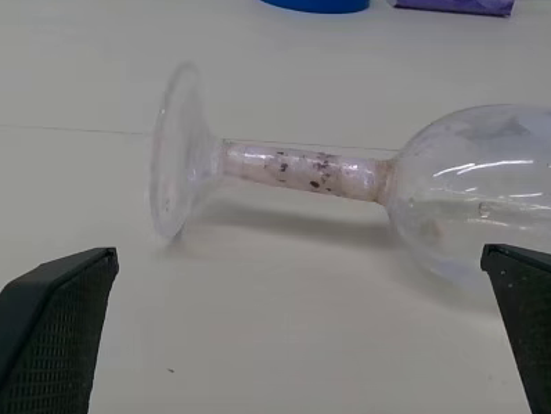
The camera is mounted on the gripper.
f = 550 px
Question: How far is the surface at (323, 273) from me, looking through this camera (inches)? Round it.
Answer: 8 inches

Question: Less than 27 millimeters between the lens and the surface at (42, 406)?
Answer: nope

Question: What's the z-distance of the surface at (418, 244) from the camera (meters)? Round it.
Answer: 0.21 meters

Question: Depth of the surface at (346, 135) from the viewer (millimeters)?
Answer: 299 millimeters

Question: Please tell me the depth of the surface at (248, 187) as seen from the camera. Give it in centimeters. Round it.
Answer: 24 centimeters

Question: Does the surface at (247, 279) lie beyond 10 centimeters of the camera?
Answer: yep

